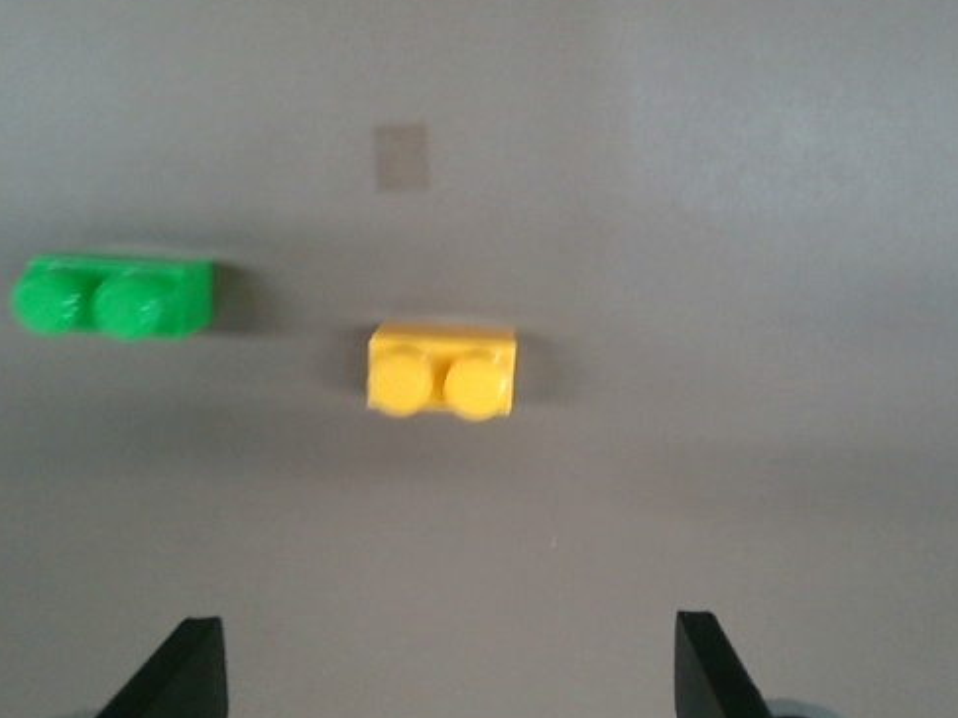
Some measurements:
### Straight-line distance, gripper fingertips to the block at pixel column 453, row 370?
0.16 m.

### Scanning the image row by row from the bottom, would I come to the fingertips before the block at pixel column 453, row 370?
Yes.

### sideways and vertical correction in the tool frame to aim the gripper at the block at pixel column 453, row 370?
Left 0.01 m; up 0.04 m.

